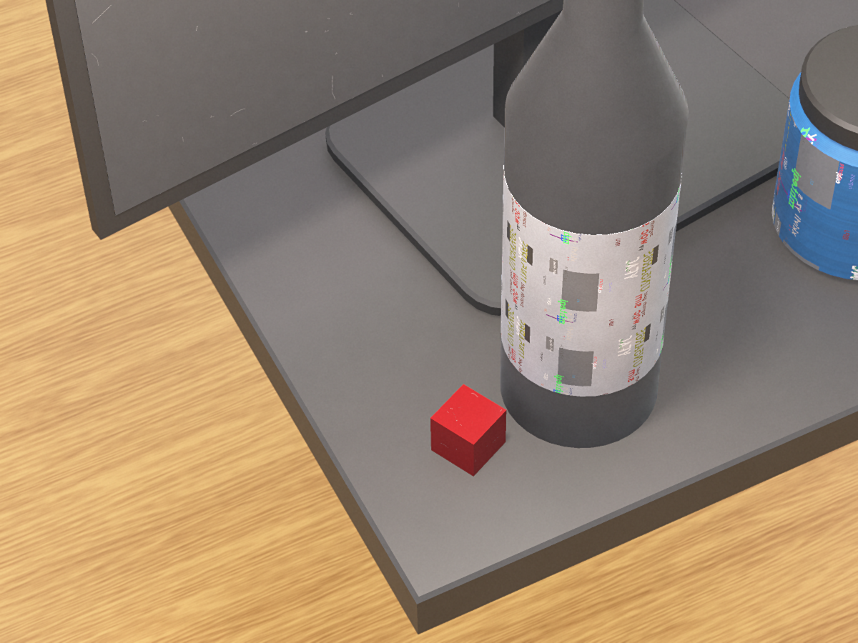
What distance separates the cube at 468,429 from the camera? around 98.0cm
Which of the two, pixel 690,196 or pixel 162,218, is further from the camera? pixel 162,218
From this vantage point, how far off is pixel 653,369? around 98.5cm
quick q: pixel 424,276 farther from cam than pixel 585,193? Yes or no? yes
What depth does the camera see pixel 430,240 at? around 107.5cm
